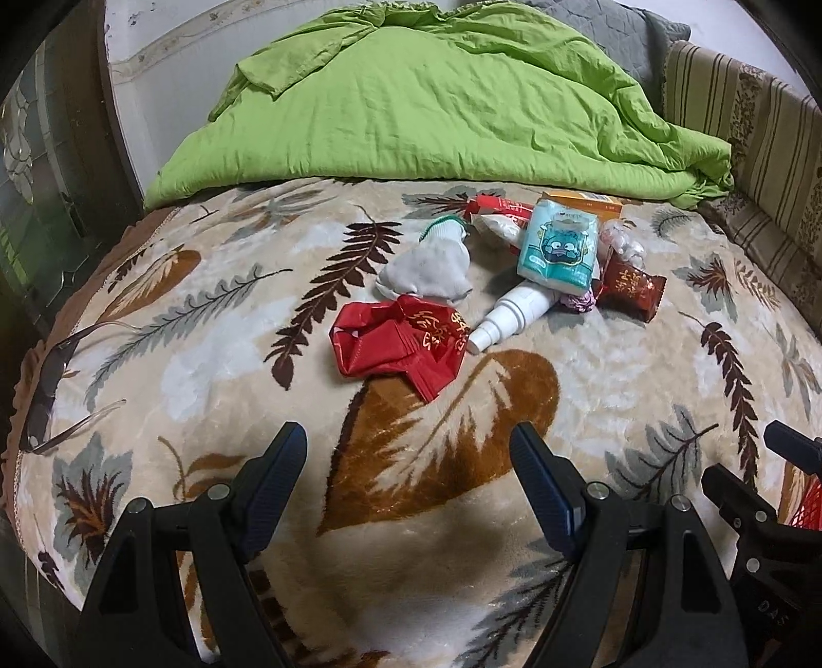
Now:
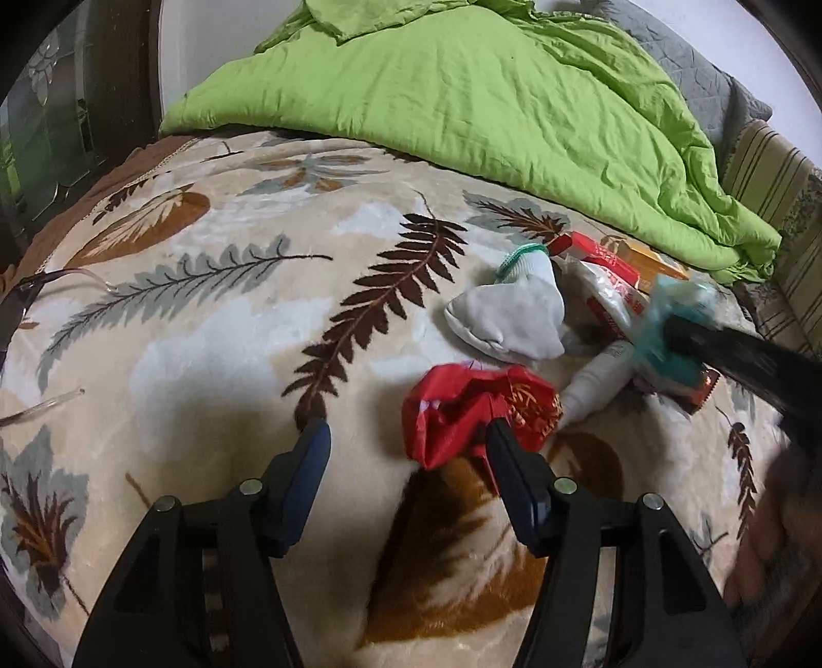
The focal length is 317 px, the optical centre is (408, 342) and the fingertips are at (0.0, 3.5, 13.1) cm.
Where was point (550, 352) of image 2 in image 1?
[458, 289]
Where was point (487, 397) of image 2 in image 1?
[391, 322]
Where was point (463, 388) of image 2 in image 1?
[368, 317]
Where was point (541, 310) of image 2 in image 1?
[442, 259]
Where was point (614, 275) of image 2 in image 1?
[519, 219]
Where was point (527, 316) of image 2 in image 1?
[431, 267]
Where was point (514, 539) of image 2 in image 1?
[445, 434]
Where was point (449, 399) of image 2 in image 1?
[360, 327]
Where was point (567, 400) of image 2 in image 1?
[485, 323]
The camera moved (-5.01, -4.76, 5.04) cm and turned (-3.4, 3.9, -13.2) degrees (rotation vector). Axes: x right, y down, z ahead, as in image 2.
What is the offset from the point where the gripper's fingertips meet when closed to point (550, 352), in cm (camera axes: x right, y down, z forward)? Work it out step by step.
Same point in image 1: (458, 289)
Lens distortion: too large to triangulate
Depth ≈ 16.7 cm
Right of the camera ≈ 8.1 cm
Down from the camera ≈ 0.6 cm
Offset = (right, down, depth) - fingertips = (8.1, 0.6, 16.7) - (0.0, 3.5, 13.1) = (8.1, -2.9, 3.6) cm
Between the fingers? no
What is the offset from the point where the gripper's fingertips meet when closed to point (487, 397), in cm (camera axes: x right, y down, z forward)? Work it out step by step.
Same point in image 1: (391, 322)
Lens distortion: small
Without the rotation = (391, 322) rotated by (3.4, -3.9, 13.2) degrees = (377, 297)
Parallax in x = 377 - 487 = -110 px
Pixels from centre = 377 - 408 = -31 px
Depth = (focal length · move right - pixels from centre · move ahead) / parallax = (317 · (-5.01) - (-31) · 5.04) / (-110) = (-1588.17 - (-156.24)) / (-110) = -1431.93 / (-110) = 13.0 cm
Right of the camera = (x - centre x) · depth / focal length = (487 - 408) · 13.0 / 317 = 3.2 cm
Down from the camera = (y - centre y) · depth / focal length = (397 - 342) · 13.0 / 317 = 2.3 cm
Offset = (right, down, depth) - fingertips = (3.2, 2.3, 13.0) - (0.0, 3.5, 13.1) = (3.2, -1.2, -0.1) cm
Between the fingers? maybe
